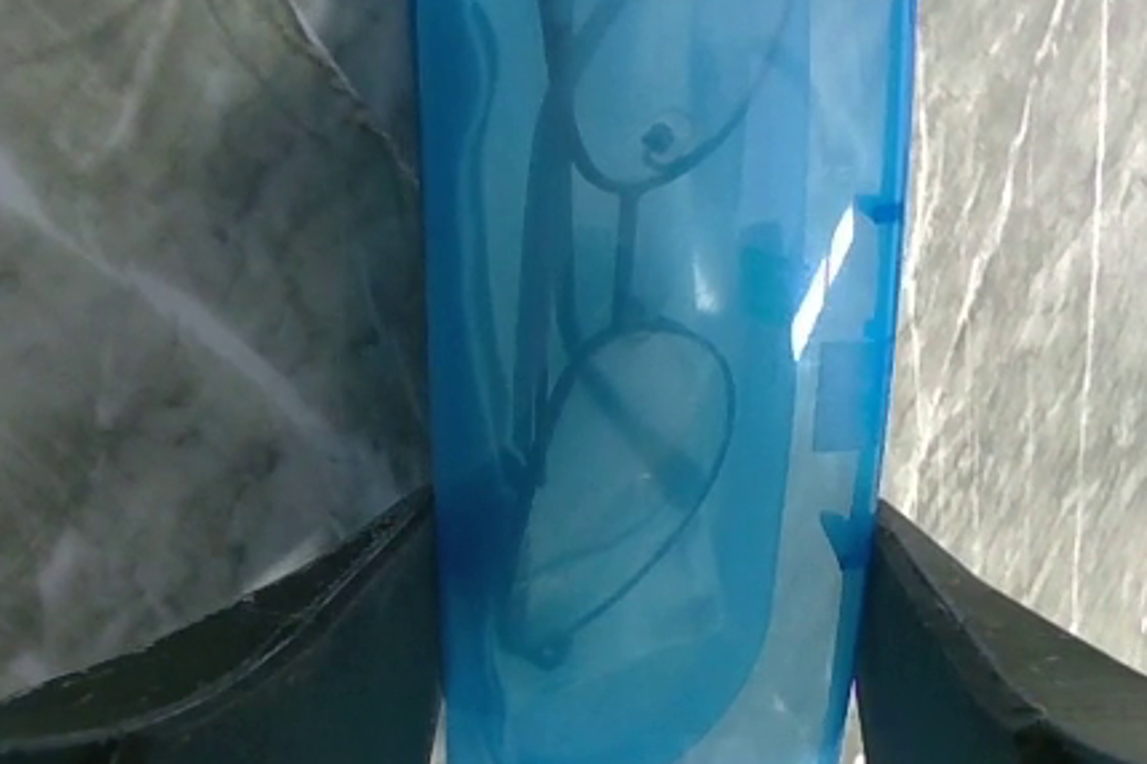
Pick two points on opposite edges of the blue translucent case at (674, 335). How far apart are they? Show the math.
Physical size ~ 5.5 cm
Edge pixels: (429, 335), (891, 335)
Size in pixels = 891 - 429 = 462 px
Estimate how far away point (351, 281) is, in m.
0.15
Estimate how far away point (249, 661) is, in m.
0.09
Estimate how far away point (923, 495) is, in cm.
29.0
